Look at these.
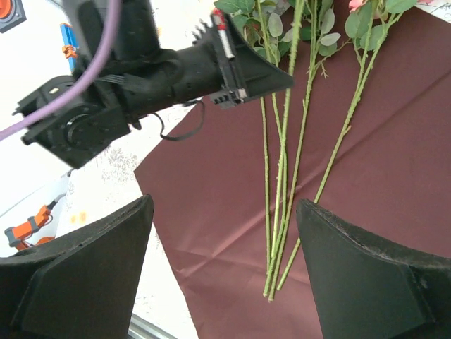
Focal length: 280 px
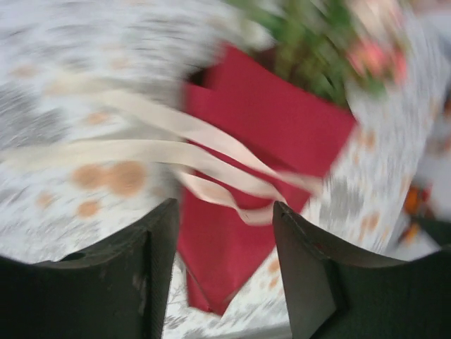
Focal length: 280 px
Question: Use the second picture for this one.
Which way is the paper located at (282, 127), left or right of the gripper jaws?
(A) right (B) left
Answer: A

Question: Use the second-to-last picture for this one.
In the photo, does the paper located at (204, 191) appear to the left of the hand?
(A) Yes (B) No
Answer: A

